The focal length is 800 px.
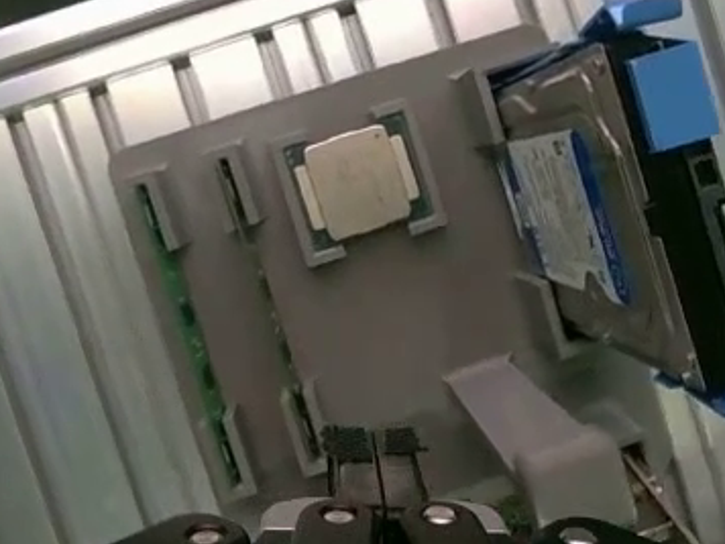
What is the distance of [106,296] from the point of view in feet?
1.207

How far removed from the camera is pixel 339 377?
1.212ft

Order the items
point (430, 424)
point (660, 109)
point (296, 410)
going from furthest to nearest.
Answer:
point (430, 424), point (296, 410), point (660, 109)

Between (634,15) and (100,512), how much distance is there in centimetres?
31.3

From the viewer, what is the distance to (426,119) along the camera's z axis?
361 millimetres

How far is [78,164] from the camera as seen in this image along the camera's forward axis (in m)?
0.361

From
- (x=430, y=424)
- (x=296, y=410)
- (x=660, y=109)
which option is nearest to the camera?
(x=660, y=109)

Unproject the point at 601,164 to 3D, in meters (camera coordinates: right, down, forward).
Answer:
(0.072, -0.033, 0.240)

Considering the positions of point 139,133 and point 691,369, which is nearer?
point 691,369

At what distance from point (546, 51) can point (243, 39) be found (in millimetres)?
136

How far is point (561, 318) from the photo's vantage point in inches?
13.43

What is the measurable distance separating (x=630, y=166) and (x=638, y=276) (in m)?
0.036

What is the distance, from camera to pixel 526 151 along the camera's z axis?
12.20 inches

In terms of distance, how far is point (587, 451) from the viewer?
0.783ft

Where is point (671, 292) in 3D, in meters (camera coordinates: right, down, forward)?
(0.086, 0.005, 0.227)

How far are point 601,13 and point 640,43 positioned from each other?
1.3cm

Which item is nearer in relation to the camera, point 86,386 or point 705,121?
point 705,121

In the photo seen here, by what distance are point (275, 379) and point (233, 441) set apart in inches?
1.34

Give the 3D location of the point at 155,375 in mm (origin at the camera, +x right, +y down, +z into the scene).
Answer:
(-96, 47, 373)

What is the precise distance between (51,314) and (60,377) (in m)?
0.029

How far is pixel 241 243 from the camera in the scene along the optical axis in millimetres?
361

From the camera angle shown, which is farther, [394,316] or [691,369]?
[394,316]

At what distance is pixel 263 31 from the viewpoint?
0.363 meters
